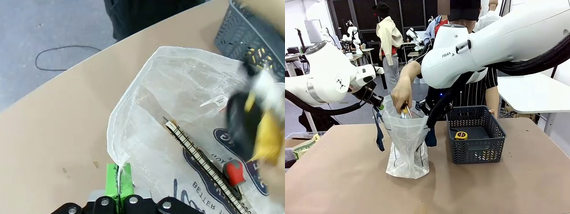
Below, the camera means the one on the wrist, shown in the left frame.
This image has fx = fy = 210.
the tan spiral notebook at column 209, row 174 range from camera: 9.5 inches
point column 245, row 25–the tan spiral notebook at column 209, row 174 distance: 10.6 inches
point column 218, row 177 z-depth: 9.4 inches
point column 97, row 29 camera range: 58.7 inches
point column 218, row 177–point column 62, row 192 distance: 10.4 inches
